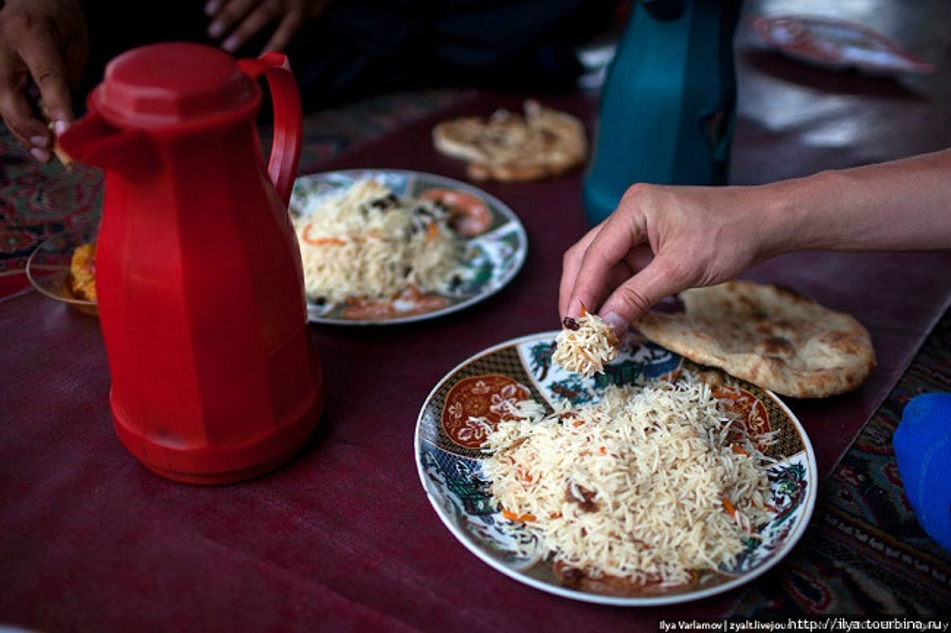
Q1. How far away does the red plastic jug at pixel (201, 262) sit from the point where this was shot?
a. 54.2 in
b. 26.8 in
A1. b

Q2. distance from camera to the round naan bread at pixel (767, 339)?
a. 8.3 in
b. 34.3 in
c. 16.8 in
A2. b

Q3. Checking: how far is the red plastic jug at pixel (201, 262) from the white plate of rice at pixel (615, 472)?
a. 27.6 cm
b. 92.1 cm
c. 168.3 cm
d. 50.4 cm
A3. a

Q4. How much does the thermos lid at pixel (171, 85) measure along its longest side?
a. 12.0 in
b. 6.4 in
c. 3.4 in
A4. c

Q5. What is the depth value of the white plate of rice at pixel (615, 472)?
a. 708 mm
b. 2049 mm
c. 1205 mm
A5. a

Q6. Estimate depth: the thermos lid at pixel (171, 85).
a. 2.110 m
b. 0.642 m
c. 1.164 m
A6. b

